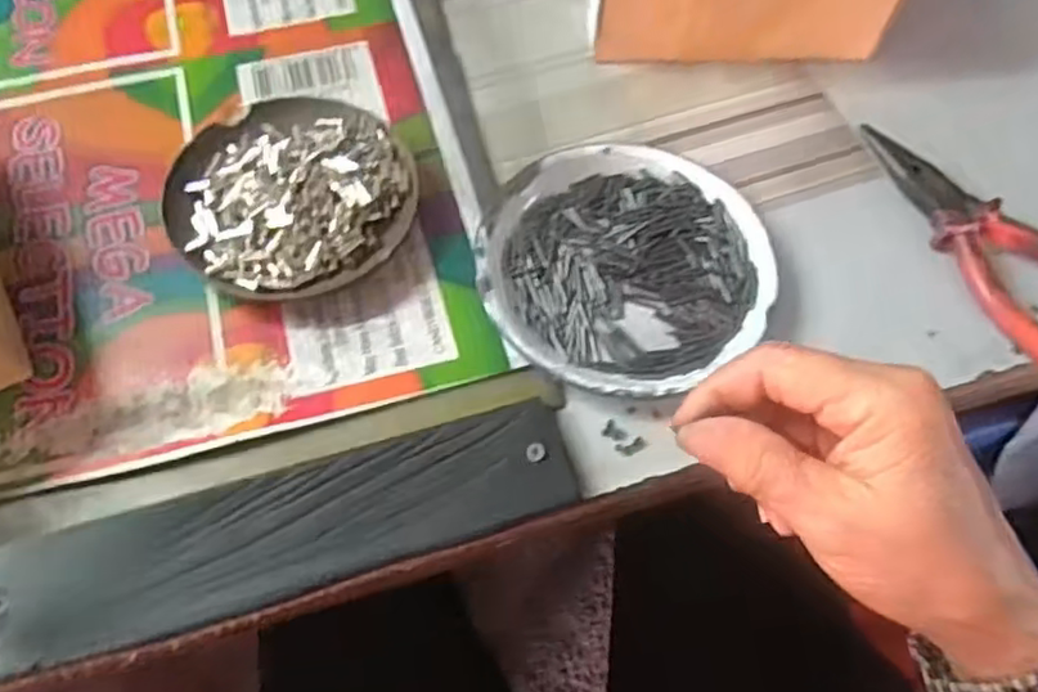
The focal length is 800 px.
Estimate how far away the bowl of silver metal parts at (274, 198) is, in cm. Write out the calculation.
Edges: (161, 198), (418, 198)
True span ≈ 12.2 cm
Apparent span = 418 - 161 = 257 px
Distance = focal length * true span / apparent span = 800 * 12.2 / 257 = 38.0 cm
